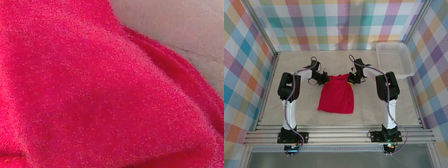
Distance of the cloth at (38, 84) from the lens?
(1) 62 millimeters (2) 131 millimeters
(1)
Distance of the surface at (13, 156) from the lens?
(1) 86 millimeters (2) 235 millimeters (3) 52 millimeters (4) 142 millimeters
(1)
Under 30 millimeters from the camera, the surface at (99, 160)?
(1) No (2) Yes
(1)
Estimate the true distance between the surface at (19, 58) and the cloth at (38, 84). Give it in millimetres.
7 millimeters
